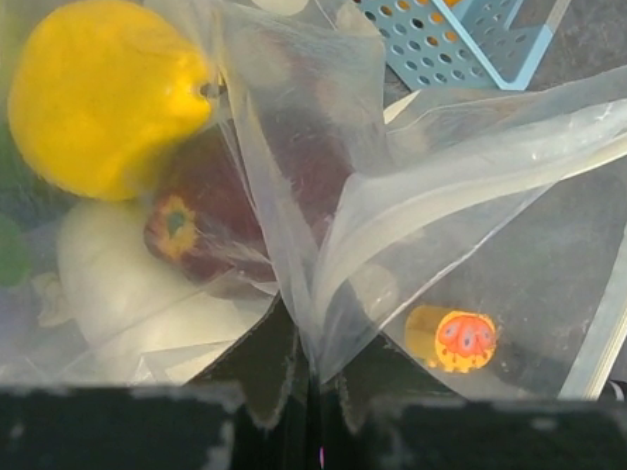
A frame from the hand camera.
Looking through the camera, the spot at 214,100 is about 8.5 inches away.
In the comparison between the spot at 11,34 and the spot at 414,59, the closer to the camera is the spot at 11,34.
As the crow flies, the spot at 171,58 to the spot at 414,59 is 8.5 inches.
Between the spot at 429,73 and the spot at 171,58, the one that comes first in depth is the spot at 171,58.
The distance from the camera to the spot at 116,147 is 8.7 inches.
